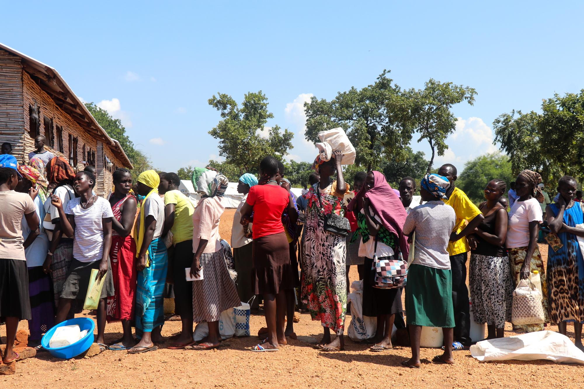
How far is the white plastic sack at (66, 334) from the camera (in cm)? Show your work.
Edge pixels: (49, 341), (81, 334)
Real size ≈ 32.8 cm
Apparent size = √((81 − 49)² + (341 − 334)²) = 33 px
Focal length ≈ 440 px
Depth = focal length × real size / apparent size = 440 × 32.8 / 33 = 437.3 cm
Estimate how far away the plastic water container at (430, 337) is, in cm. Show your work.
Edge pixels: (420, 337), (443, 337)
Real size ≈ 24.5 cm
Apparent size = 443 − 420 = 23 px
Depth = focal length × real size / apparent size = 440 × 24.5 / 23 = 468.7 cm
